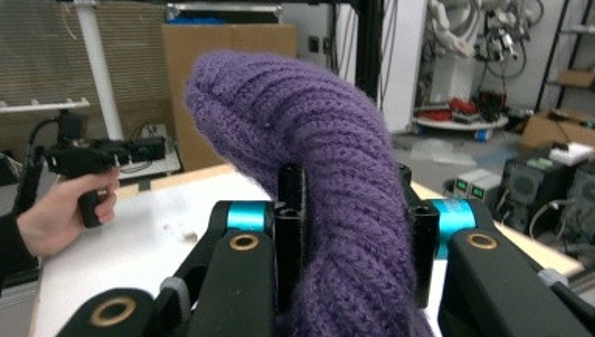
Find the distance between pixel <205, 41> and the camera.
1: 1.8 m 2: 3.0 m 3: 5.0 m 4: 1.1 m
1
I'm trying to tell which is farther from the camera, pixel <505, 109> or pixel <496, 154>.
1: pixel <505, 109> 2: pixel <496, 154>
1
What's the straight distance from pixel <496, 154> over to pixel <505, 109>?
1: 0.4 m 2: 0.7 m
2
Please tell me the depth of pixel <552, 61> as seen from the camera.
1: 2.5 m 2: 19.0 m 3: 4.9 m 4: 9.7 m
1
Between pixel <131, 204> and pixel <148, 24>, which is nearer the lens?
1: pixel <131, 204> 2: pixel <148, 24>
1
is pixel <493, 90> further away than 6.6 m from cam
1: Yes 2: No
2
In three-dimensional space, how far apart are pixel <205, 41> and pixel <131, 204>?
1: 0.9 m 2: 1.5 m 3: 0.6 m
2
